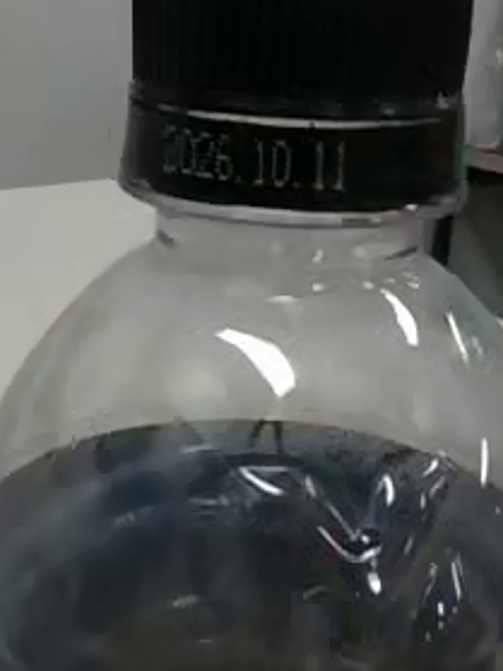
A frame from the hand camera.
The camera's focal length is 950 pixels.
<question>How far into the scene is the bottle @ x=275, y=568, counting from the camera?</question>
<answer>approx. 7.8 cm</answer>
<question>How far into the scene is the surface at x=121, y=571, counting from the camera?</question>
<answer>approx. 8.0 cm</answer>
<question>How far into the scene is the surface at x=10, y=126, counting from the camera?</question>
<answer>approx. 134.2 cm</answer>
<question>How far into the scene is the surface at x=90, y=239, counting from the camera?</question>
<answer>approx. 66.9 cm</answer>
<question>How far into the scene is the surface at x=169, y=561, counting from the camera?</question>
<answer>approx. 7.9 cm</answer>
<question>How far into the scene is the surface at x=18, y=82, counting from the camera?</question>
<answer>approx. 132.9 cm</answer>
